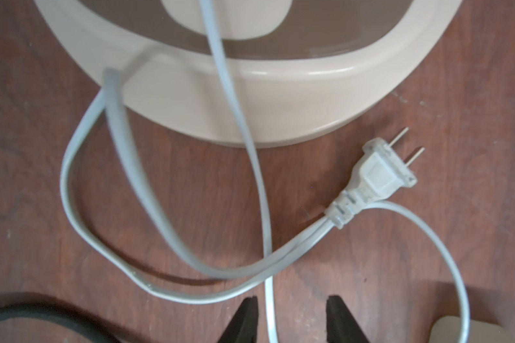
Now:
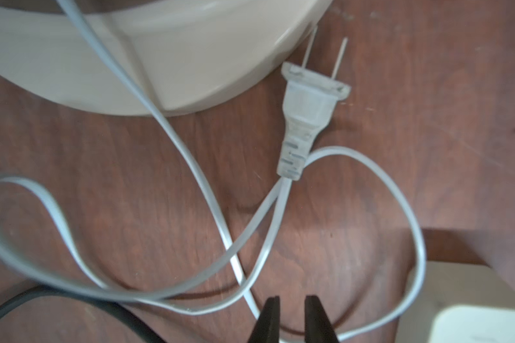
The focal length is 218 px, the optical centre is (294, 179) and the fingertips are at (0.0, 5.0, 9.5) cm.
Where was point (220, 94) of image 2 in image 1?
[297, 137]
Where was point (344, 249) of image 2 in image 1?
[375, 296]
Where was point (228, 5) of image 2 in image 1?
[328, 75]
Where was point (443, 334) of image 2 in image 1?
out of view
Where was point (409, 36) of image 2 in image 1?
[446, 123]
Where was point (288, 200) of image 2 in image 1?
[324, 236]
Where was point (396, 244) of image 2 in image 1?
[423, 295]
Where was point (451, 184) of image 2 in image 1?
[472, 245]
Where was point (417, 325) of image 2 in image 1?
out of view
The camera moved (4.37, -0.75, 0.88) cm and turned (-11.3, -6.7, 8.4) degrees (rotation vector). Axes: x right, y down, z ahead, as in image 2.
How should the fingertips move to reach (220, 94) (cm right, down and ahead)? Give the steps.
In image 1: (297, 137)
Lens distortion: small
Corrected for the turn = (297, 137) rotated by (11.3, 6.7, -8.4) degrees = (314, 88)
Disparity in x = 314 - 220 = 94 px
Pixels from centre = 314 - 294 = 20 px
Depth = (focal length · move right - pixels from centre · move ahead) / disparity = (218 · 4.37 - 20 · 0.88) / 94 = (952.66 - 17.6) / 94 = 935.06 / 94 = 9.9 cm
Right of the camera ≈ -3.4 cm
Down from the camera ≈ -3.7 cm
Offset = (right, down, depth) - fingertips = (-3.4, -3.7, 9.9) - (0.0, 5.0, 9.5) = (-3.4, -8.7, 0.4) cm
Would closing now pinch that exact spot? no
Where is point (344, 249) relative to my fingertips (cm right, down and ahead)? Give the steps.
In image 1: (375, 296)
Lens distortion: small
Corrected for the turn = (375, 296) rotated by (11.3, 6.7, -8.4) degrees = (411, 236)
Disparity in x = 411 - 344 = 67 px
Pixels from centre = 411 - 294 = 117 px
Depth = (focal length · move right - pixels from centre · move ahead) / disparity = (218 · 4.37 - 117 · 0.88) / 67 = (952.66 - 102.96) / 67 = 849.7 / 67 = 12.7 cm
Right of the camera ≈ 2.9 cm
Down from the camera ≈ 3.8 cm
Offset = (right, down, depth) - fingertips = (2.9, 3.8, 12.7) - (0.0, 5.0, 9.5) = (2.9, -1.2, 3.2) cm
Would closing now pinch that exact spot? no
